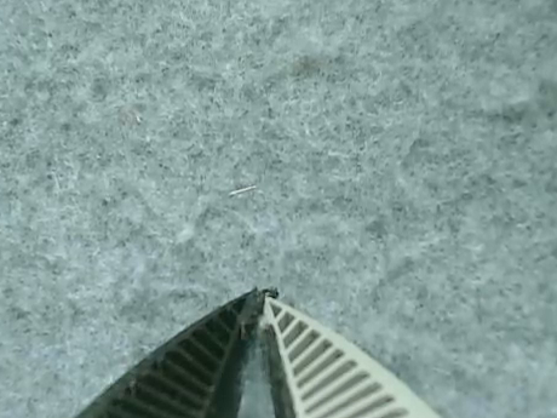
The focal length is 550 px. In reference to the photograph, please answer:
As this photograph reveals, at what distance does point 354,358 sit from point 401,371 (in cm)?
3.5

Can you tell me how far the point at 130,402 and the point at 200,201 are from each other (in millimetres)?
63

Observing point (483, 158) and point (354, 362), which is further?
point (483, 158)

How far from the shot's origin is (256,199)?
14.2cm

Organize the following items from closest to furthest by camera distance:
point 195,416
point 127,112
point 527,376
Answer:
point 195,416
point 527,376
point 127,112

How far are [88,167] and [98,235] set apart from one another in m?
0.019

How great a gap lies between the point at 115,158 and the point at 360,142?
0.066 metres

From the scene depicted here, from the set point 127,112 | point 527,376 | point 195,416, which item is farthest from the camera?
point 127,112

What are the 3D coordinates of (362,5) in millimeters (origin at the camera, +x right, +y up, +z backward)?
(22, 53, -144)

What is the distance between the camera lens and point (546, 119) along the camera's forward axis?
13.3 centimetres

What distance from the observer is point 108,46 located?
0.507ft

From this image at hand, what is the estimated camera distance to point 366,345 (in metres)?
0.133

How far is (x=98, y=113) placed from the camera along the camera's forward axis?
5.99 inches

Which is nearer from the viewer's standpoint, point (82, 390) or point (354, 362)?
point (354, 362)

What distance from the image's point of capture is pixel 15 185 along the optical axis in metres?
0.154

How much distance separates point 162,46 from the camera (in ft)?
0.497

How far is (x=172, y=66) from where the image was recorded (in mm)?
150

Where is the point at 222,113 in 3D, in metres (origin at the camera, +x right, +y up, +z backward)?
(-0.015, 0.025, -0.146)

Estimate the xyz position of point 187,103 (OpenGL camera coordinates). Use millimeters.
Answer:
(-25, 28, -148)

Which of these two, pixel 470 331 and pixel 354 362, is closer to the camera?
pixel 354 362

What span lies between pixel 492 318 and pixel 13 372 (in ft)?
0.408

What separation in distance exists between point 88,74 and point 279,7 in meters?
0.056

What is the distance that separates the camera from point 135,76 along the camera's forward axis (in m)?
0.152
